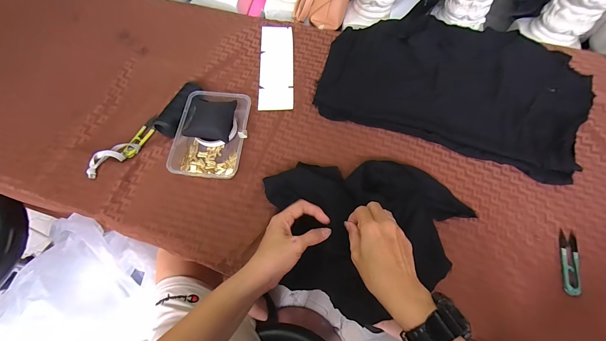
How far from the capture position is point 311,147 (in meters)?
0.53

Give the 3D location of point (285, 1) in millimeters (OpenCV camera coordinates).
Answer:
(-44, -424, 696)

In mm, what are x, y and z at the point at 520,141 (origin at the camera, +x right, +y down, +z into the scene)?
(400, -53, 508)

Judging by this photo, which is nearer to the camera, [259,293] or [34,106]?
[259,293]

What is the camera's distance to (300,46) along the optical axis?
0.63 meters

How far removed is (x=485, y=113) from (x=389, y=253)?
395mm

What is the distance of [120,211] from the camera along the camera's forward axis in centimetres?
46.0

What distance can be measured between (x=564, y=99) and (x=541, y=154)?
0.14 meters

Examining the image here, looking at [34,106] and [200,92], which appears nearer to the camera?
[200,92]

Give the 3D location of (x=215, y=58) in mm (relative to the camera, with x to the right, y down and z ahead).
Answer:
(-189, -242, 599)

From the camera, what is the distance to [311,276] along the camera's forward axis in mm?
415

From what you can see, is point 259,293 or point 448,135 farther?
point 448,135

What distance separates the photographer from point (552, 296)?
412 mm

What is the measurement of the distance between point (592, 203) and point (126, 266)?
3.161 ft

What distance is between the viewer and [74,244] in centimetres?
61.8

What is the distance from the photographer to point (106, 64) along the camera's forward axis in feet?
3.09

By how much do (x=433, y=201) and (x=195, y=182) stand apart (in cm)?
41.3

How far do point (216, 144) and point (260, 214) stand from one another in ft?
0.53

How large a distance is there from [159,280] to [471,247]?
0.59 m

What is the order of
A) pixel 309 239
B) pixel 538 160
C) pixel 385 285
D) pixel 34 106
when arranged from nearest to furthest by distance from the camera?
pixel 385 285
pixel 309 239
pixel 538 160
pixel 34 106

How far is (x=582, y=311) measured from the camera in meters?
0.40

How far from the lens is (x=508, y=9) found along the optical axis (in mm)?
966

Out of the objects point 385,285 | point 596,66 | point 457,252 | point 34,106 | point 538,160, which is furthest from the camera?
point 34,106
